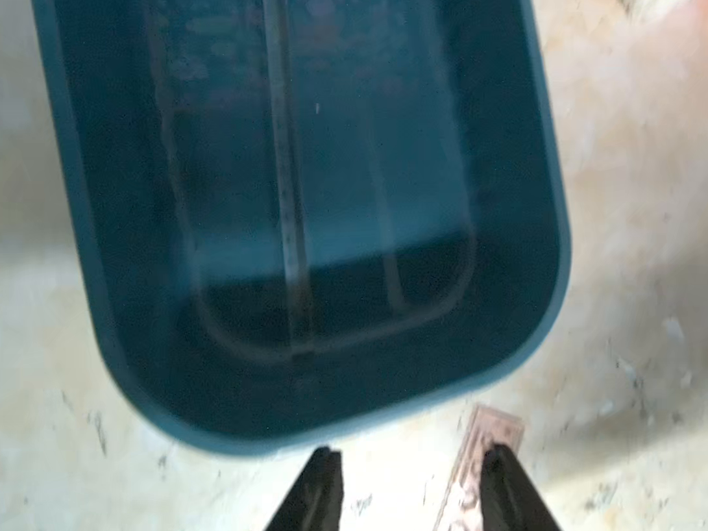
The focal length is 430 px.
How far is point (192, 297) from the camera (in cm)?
19.0
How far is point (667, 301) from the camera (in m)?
0.267
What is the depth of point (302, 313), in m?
0.203
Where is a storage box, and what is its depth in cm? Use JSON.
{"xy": [531, 112], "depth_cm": 17.2}
